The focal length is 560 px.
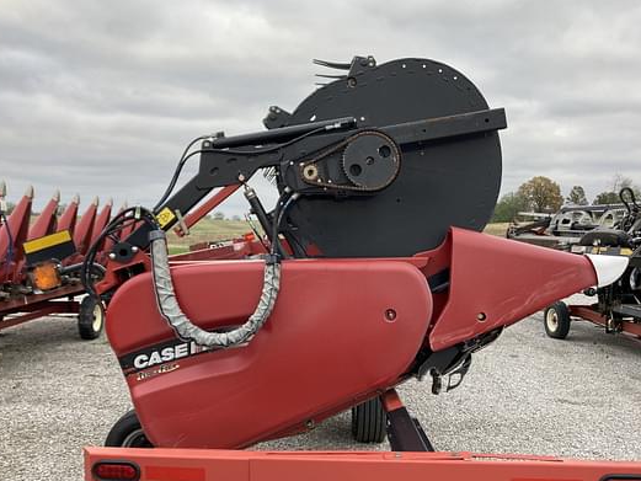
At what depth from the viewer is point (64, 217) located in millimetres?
7609

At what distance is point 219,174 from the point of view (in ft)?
8.54

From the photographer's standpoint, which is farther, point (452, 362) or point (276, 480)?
point (452, 362)

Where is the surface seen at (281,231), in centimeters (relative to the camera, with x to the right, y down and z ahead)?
(-19, -4, 268)

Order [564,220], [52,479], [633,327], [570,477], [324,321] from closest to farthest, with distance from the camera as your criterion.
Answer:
[570,477] < [324,321] < [52,479] < [633,327] < [564,220]

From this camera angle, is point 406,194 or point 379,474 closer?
point 379,474

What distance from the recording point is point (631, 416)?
4609 mm

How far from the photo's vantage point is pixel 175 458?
2228 mm

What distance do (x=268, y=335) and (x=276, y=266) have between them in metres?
0.31

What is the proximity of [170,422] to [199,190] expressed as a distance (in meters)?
1.05

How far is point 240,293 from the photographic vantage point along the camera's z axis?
2407 mm

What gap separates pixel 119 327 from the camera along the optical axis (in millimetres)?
2442

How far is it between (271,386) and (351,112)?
1.31 metres

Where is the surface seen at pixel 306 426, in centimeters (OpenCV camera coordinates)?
(-6, 86, 257)

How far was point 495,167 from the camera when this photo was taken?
8.77 feet

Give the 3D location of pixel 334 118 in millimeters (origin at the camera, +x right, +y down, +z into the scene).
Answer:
(65, -572, 2638)

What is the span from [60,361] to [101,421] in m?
2.44

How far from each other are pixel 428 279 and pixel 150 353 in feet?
4.31

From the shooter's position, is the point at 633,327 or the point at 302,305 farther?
the point at 633,327

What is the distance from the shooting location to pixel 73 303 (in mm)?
7517

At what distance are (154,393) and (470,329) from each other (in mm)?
1435

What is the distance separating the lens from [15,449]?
394cm

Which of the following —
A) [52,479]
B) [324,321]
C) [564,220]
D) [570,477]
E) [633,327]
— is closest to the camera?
[570,477]
